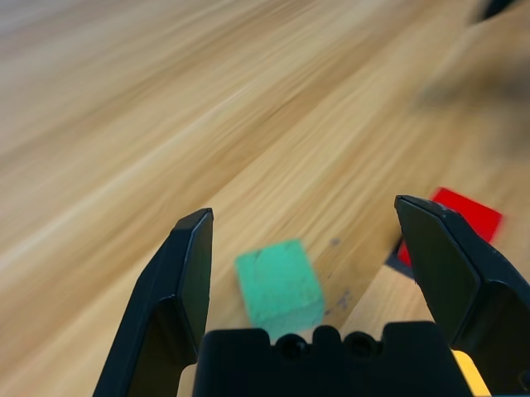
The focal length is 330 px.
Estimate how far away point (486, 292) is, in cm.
7.3
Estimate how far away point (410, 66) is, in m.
0.369
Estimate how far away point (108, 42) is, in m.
0.472
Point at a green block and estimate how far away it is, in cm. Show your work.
Position in the image: (279, 284)
Opposite edges: (243, 301), (317, 278)
Size in pixels = sqrt((317 - 243)**2 + (301 - 278)**2) = 77 px
True size ~ 4.0 cm
Distance from the camera = focal length * true size / size in pixels = 330 * 4.0 / 77 = 17.1 cm
